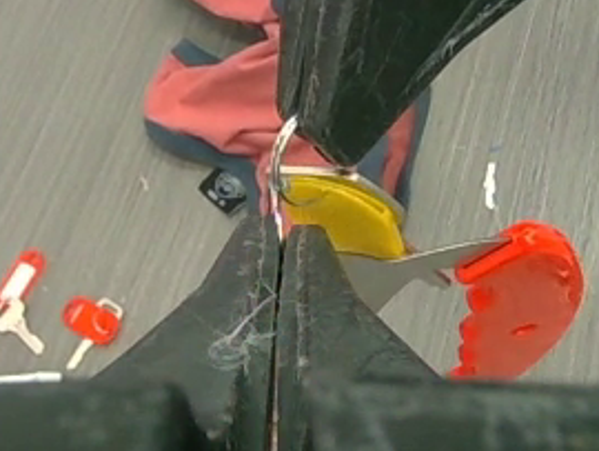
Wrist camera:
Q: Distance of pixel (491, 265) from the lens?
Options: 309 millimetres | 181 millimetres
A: 181 millimetres
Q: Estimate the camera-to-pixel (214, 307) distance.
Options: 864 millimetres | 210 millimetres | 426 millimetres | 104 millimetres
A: 104 millimetres
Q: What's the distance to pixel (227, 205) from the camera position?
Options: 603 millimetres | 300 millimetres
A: 603 millimetres
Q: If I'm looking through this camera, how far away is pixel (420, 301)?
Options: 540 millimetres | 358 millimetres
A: 540 millimetres
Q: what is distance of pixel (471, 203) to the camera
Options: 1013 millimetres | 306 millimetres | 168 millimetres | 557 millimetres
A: 557 millimetres
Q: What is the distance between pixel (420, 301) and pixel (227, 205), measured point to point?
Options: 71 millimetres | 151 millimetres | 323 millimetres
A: 151 millimetres
